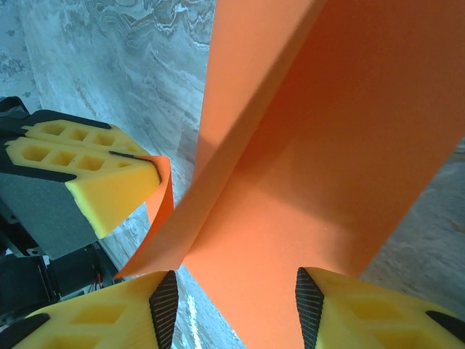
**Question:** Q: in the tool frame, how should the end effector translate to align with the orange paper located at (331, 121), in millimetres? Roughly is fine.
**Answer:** Slide 29 millimeters right and 50 millimeters up.

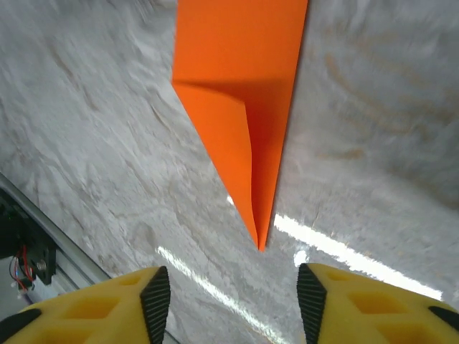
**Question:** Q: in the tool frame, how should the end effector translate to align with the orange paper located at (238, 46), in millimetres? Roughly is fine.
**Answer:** Slide 4 millimeters right and 69 millimeters up.

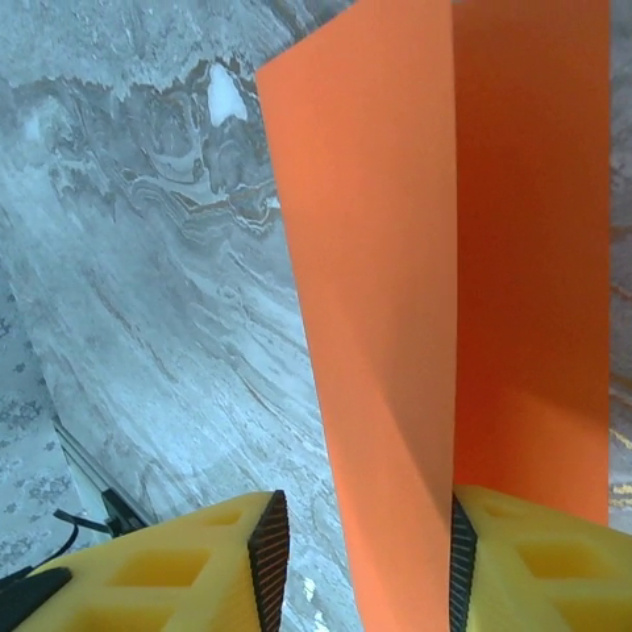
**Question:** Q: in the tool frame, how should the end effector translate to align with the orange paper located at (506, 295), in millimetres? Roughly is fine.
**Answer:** Slide 30 millimeters right and 31 millimeters up.

